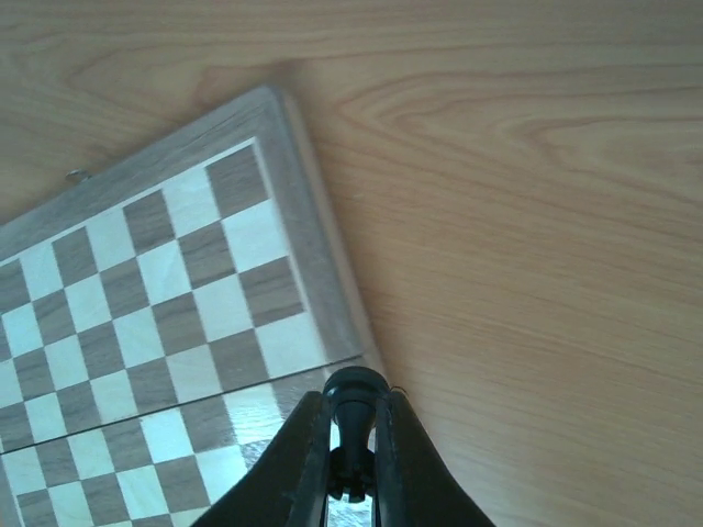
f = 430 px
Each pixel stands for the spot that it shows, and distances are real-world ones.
What's the length of the vector from point (300,58) to point (240,186)?
7.9 centimeters
distance from camera to point (569,402)?
20.1 centimeters
Which of the two, point (289,443) or point (23,410), is further from the camera?
point (23,410)
How far is point (289,443) from point (569,402)?
17.6 centimeters
Compute the norm of the vector from point (23,410) to point (303,120).
26.1 centimeters
Find the depth of point (583,137).
19.4 centimeters
How far is point (303,120) from where the picture was taken?
23.4 centimeters
